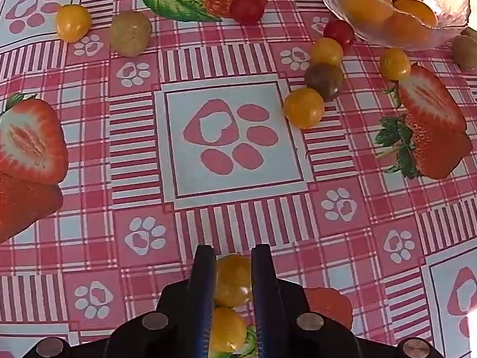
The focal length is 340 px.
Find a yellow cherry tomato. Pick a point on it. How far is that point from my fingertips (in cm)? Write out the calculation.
Where the fingertips would meet: at (233, 256), depth ≈ 13.1 cm
Yellow cherry tomato: at (234, 269), depth ≈ 14.2 cm
Ahead = object depth − fingertip depth = 14.2 − 13.1 = 1.1 cm
Right of the fingertips ≈ 0.1 cm
Down from the fingertips ≈ 0.9 cm
Total distance = √(ahead² + right² + down²) = √(1.1² + 0.1² + 0.9²) = 1.4 cm
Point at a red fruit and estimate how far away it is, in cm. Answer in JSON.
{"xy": [423, 93], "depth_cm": 20.6}
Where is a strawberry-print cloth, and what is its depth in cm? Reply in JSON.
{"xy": [420, 252], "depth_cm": 16.5}
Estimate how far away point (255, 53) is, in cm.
20.2
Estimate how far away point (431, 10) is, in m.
0.186
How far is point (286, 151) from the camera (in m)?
0.180
